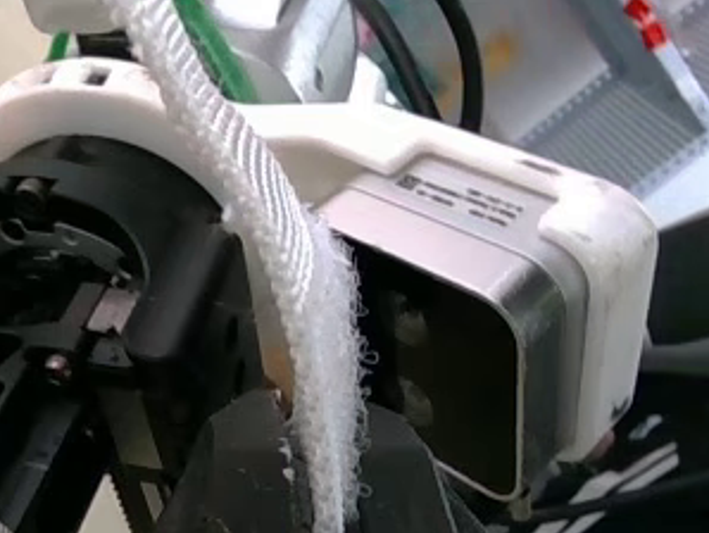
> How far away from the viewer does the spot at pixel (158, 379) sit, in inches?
4.9 inches
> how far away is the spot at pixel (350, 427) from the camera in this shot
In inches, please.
3.0 inches
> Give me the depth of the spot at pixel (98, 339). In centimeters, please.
12.8 centimeters
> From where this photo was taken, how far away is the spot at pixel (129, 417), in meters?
0.131 meters
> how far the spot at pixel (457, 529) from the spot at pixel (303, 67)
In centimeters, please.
13.0 centimeters
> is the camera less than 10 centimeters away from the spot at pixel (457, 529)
Yes
